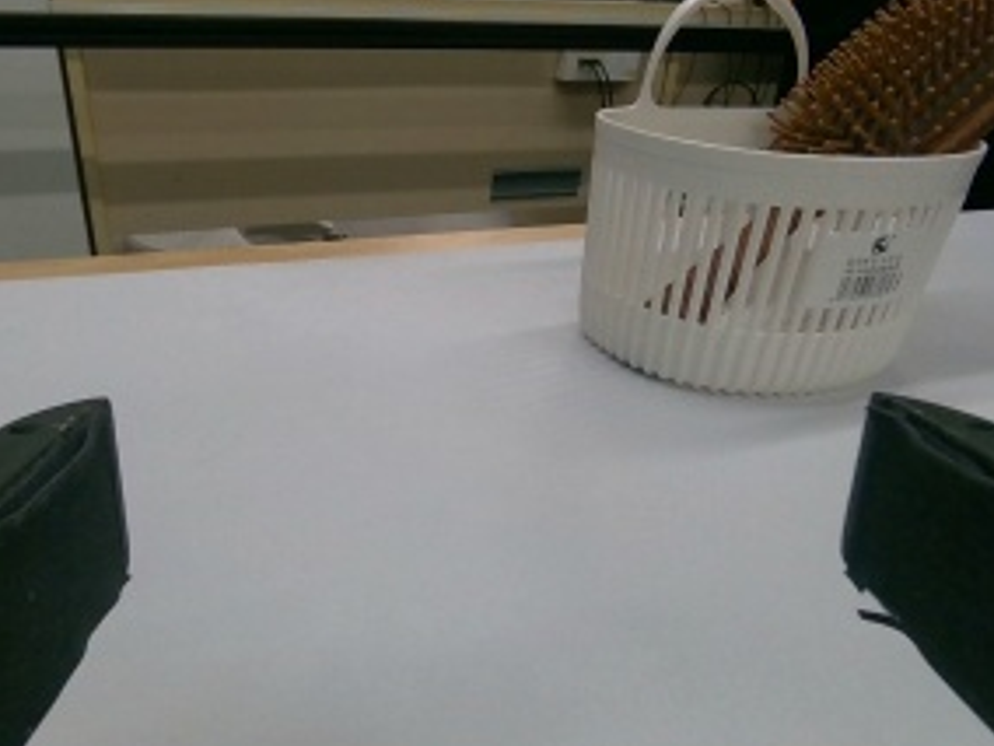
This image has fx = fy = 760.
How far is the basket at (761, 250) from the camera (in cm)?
30.8
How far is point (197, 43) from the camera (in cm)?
101.7
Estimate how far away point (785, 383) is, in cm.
31.3
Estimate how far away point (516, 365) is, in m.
0.342
